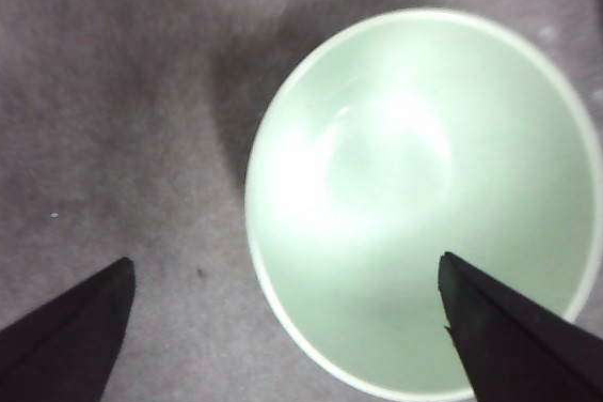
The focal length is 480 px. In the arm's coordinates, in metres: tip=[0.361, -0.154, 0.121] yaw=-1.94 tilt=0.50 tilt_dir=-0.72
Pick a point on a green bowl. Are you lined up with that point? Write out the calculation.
Green bowl: pixel (424, 205)
Where the gripper would land: (269, 253)
Error right in the image ≈ 0.077 m
Error up in the image ≈ 0.015 m
Image right, in the arm's axes = (cos(yaw), sin(yaw)) = (cos(-1.94), sin(-1.94)) = (-0.361, -0.933)
Image up, in the arm's axes = (-sin(yaw), cos(yaw)) = (0.933, -0.361)
Move = error right · image right + error up · image up = 0.077 · (-0.361, -0.933) + 0.015 · (0.933, -0.361) = (-0.014, -0.077) m
Target = tip + move = (0.361, -0.154) + (-0.014, -0.077) = (0.347, -0.231) m
Length of the move = √((-0.014)² + (-0.077)²) = 0.078 m
Lined up (within 0.02 m)? 0.078 ≥ 0.02, so no
